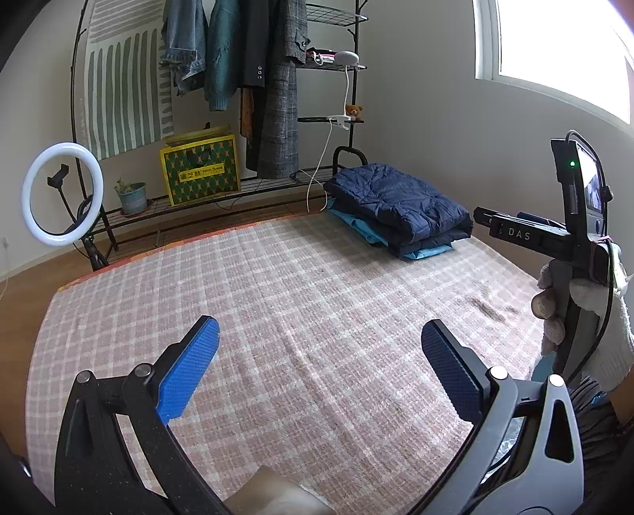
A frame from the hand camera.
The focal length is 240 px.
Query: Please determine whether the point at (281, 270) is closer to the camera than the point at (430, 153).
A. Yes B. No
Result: A.
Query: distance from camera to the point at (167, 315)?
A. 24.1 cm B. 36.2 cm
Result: B.
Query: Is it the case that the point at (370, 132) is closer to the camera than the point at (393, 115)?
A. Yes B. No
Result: B.
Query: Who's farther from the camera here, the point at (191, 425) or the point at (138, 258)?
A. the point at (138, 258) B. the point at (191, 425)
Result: A.
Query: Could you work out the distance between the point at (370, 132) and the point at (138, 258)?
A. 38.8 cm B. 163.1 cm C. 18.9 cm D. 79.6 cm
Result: B.
